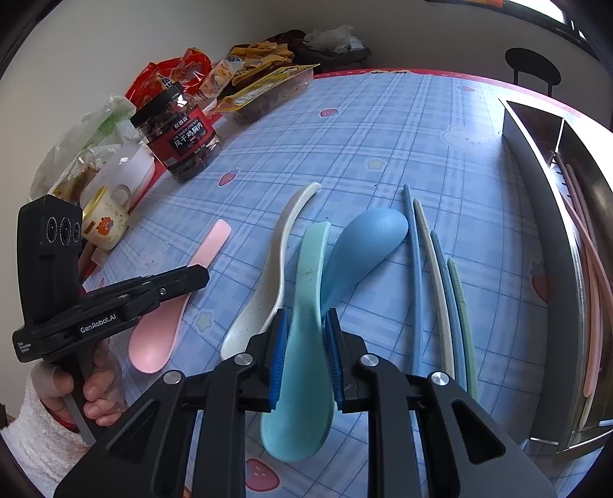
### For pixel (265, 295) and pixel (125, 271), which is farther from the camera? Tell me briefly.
Between pixel (265, 295) and pixel (125, 271), the one lying at greater depth is pixel (125, 271).

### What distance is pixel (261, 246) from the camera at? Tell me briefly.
Measured from the camera, pixel (261, 246) is 18.4 cm away.

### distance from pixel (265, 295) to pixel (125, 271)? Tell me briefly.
The real-world distance between pixel (265, 295) and pixel (125, 271) is approximately 24.9 cm.

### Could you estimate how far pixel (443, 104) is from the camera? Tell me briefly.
In this image, the depth of pixel (443, 104) is roughly 21.5 cm.

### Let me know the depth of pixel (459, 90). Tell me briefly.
Along the camera's viewing axis, pixel (459, 90) is 22.6 cm out.

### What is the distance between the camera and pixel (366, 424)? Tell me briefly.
The range from the camera to pixel (366, 424) is 9.3 cm.

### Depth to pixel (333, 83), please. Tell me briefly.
Pixel (333, 83) has a depth from the camera of 35.3 cm.

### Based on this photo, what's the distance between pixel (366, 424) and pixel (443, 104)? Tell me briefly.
distance from pixel (366, 424) to pixel (443, 104) is roughly 33.5 cm

